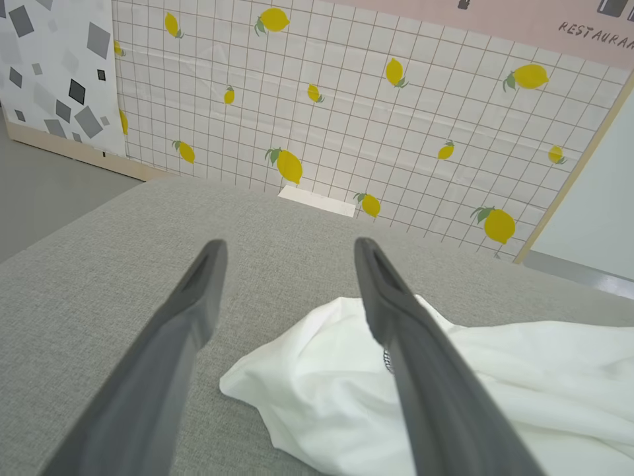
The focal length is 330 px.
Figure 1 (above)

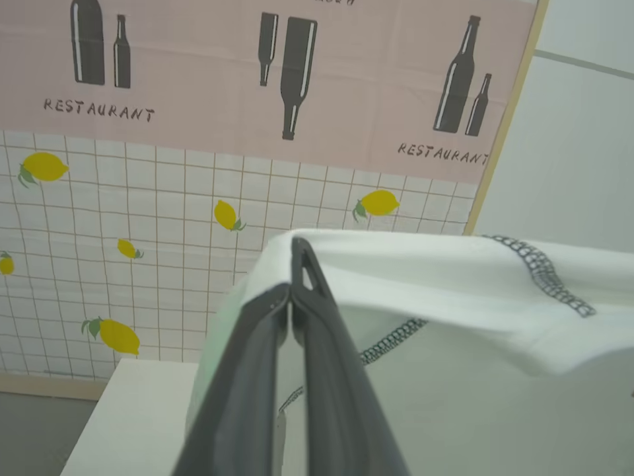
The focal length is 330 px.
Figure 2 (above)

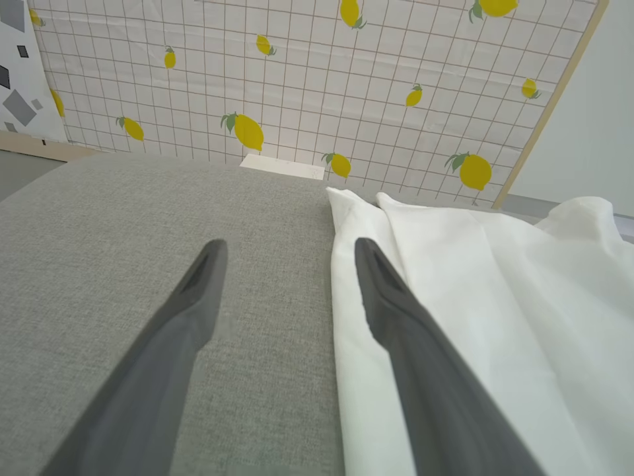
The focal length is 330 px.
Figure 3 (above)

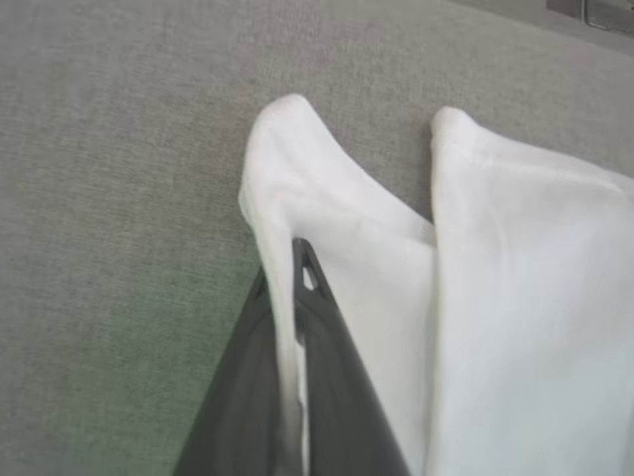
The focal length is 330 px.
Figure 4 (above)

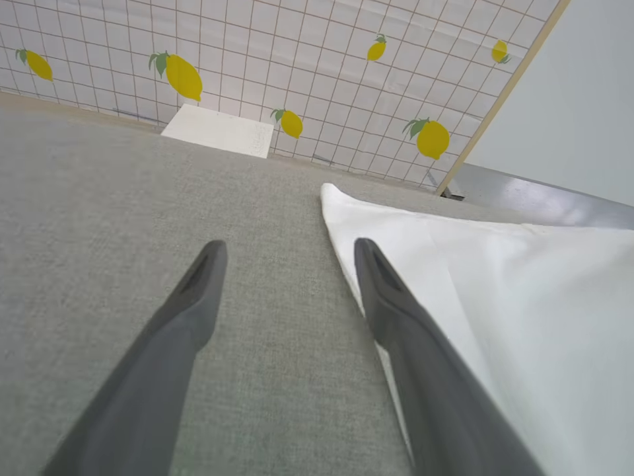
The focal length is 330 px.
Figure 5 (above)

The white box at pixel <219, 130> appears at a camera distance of 68 cm.
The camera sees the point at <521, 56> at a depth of 65 cm.
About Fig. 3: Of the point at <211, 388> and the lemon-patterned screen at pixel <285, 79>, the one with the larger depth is the lemon-patterned screen at pixel <285, 79>.
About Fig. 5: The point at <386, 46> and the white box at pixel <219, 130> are 37 cm apart.
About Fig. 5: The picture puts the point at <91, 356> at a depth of 13 cm.
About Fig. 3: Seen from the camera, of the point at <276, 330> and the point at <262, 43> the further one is the point at <262, 43>.
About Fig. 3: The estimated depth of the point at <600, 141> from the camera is 94 cm.
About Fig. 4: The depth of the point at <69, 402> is 9 cm.
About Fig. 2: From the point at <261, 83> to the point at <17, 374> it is 79 cm.
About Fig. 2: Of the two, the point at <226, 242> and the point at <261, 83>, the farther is the point at <226, 242>.
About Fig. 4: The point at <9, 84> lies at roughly 10 cm from the camera.
